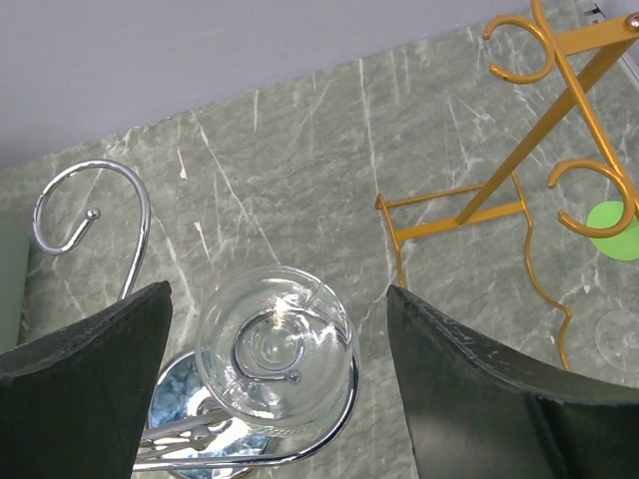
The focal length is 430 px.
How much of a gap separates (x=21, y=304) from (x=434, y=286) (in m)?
0.48

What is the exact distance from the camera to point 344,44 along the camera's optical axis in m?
0.57

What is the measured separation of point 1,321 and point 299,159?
0.39 meters

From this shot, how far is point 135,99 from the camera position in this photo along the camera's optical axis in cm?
52.5

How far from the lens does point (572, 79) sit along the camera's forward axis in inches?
7.74

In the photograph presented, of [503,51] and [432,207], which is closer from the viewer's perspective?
[432,207]

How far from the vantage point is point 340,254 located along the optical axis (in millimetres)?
514

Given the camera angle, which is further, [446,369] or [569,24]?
[569,24]

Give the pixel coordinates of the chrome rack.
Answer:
(143, 208)

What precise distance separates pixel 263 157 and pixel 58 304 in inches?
12.01

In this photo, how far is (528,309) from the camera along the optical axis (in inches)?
19.62

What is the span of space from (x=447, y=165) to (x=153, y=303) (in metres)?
0.49

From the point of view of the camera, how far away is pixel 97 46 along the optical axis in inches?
17.38

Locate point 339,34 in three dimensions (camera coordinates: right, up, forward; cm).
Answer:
(2.6, 26.1, 55.1)

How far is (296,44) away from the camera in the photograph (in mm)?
540

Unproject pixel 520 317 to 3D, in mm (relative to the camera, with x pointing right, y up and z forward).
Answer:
(226, -88, 496)

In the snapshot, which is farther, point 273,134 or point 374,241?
point 273,134

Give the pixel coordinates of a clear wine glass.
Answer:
[278, 344]

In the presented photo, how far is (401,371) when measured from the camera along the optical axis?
13.0 cm
